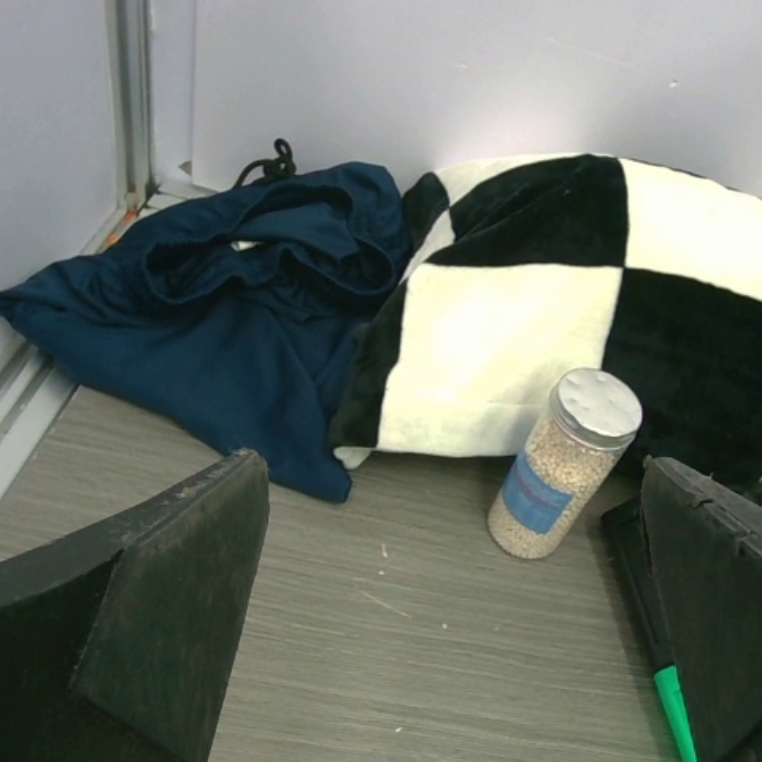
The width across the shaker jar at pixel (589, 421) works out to 54mm.
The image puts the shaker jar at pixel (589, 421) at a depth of 413mm.
